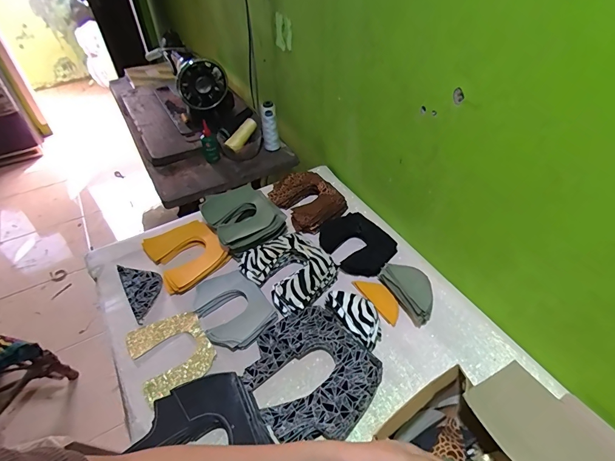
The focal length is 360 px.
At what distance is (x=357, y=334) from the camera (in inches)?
23.82

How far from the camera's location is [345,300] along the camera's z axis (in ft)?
2.102

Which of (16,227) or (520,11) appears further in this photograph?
(16,227)

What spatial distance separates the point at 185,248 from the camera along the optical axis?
0.782m

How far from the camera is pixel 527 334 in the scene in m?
0.594

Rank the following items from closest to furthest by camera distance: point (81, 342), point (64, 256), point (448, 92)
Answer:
point (448, 92)
point (81, 342)
point (64, 256)

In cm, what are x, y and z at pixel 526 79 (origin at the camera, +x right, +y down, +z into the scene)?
(26.7, -18.4, 44.0)

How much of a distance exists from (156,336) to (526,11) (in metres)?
0.714

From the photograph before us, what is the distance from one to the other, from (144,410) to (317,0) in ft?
2.684

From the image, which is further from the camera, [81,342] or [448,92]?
[81,342]

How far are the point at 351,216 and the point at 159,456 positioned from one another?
57.5 centimetres

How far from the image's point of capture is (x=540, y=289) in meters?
0.547

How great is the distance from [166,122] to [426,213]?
0.887 meters

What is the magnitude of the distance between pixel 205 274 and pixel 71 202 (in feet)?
5.849

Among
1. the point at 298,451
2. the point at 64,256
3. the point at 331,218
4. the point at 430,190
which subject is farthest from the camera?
the point at 64,256

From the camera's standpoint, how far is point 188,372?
0.599 m

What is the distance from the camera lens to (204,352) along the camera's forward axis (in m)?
0.618

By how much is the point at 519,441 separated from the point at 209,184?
816 mm

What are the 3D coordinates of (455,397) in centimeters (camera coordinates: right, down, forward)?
(21.5, 24.3, 52.4)

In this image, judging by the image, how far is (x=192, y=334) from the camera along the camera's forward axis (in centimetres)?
64.4

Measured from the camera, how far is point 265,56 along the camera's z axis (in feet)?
3.421

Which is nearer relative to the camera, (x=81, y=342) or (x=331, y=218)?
(x=331, y=218)

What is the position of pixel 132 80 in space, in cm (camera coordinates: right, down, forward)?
(-65.5, -56.3, 135.6)
